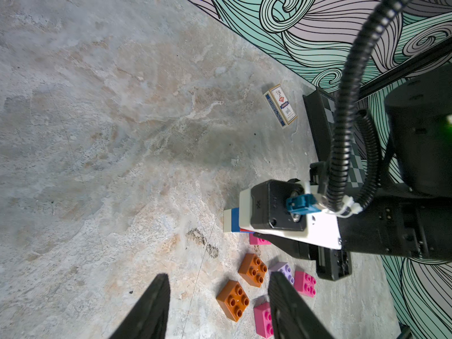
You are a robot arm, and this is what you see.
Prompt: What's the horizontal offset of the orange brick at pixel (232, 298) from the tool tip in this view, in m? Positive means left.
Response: -0.02

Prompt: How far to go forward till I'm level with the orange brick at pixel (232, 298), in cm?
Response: 9

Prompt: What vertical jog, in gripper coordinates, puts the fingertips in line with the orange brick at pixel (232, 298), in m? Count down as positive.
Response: 0.16

